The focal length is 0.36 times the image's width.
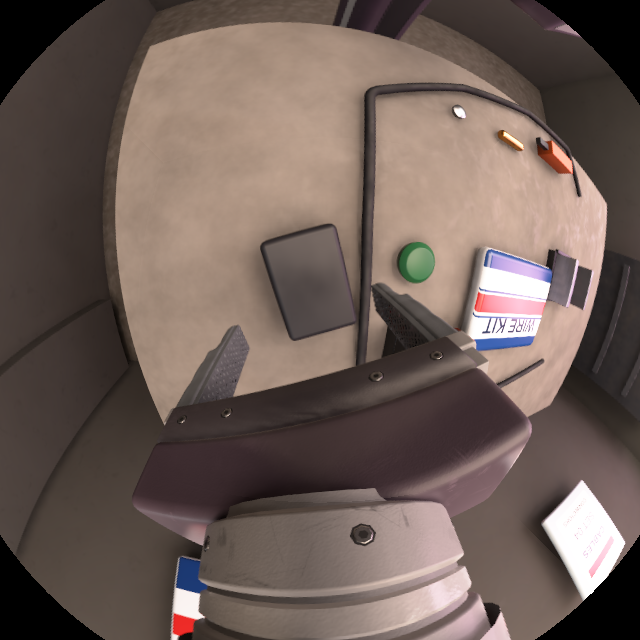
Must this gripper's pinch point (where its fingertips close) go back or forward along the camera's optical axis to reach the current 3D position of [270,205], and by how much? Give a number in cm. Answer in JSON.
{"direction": "forward", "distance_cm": 7.7}

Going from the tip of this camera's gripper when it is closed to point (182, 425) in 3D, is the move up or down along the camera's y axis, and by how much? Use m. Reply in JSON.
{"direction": "down", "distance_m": 0.039}

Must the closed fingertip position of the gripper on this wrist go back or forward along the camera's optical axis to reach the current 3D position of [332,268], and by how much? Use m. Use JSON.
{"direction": "forward", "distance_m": 0.074}

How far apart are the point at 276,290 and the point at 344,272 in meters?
0.08

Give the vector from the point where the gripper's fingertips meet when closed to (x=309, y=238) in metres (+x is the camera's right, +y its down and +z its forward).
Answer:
(-0.002, -0.087, 0.058)

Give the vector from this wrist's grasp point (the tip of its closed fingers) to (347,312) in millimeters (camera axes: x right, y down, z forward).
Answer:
(44, -8, 97)

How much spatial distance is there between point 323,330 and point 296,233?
12.1 centimetres

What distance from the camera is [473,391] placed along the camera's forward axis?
0.158ft

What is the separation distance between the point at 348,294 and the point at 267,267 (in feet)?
0.33

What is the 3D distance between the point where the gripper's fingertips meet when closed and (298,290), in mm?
87

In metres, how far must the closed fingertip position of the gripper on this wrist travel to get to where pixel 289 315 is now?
0.09

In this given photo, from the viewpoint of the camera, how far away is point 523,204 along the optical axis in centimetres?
28.9

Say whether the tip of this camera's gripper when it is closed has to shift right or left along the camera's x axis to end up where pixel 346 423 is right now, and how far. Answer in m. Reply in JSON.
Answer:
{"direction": "right", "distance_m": 0.017}

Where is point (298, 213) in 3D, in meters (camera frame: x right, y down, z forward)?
(-0.027, -0.134, 0.271)

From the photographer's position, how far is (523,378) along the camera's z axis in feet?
1.58

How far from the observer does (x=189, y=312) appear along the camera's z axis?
30.2cm

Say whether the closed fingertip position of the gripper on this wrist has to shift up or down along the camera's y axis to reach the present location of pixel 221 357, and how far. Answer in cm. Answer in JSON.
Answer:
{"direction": "down", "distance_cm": 2.5}

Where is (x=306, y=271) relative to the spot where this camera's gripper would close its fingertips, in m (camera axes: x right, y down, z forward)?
(-0.005, -0.053, 0.072)

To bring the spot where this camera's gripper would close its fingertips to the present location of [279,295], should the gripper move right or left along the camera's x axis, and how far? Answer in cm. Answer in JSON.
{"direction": "left", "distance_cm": 3.7}

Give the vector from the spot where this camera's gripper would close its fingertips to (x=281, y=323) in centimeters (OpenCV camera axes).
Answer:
(-4.5, 0.7, 14.1)
